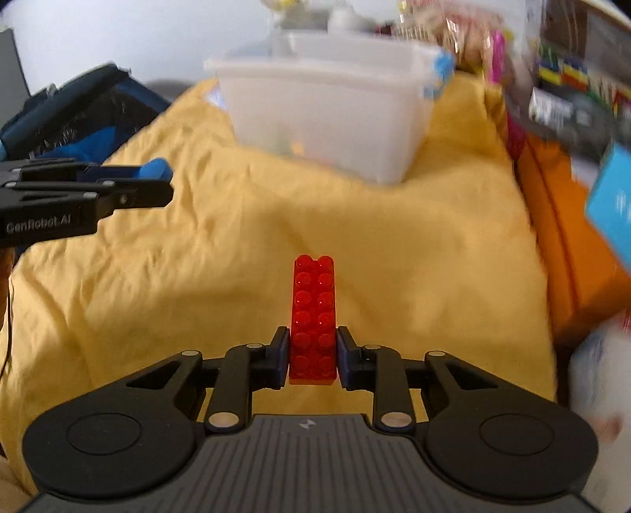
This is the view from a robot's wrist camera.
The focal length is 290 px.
Tell me the distance from the camera to the surface at [247, 148].
A) 195 millimeters
B) 369 millimeters
C) 697 millimeters
B
Distance of the surface at [201, 373] from the lens?
A) 166 millimeters
B) 82 millimeters
B
Which is further off, the surface at [441, 323] or the surface at [119, 201]?
A) the surface at [441, 323]
B) the surface at [119, 201]
A
Quick one: depth of the surface at [149, 133]?
A) 403 millimeters
B) 283 millimeters
C) 199 millimeters
A
What is the Euclidean distance between the surface at [119, 201] and the surface at [201, 373]?
A) 95 millimeters
B) 830 millimeters
C) 196 millimeters
D) 403 millimeters
A
is the surface at [311, 253] behind the surface at [358, 504] depth-wise
A) No
B) Yes
B
